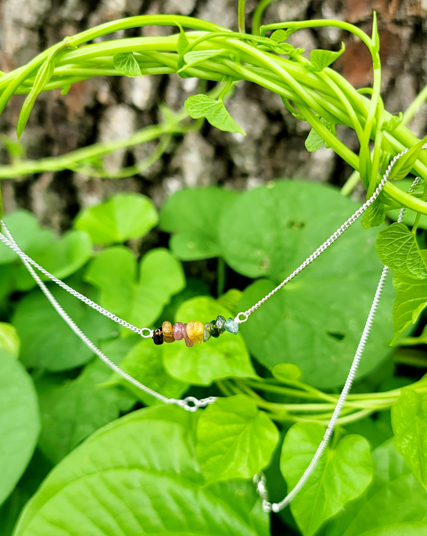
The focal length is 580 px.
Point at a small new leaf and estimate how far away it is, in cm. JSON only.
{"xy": [33, 95], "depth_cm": 13.8}
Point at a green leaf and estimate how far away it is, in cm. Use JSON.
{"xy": [317, 290], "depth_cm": 24.2}
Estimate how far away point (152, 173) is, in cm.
31.0
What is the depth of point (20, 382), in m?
0.21
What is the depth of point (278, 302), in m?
0.24
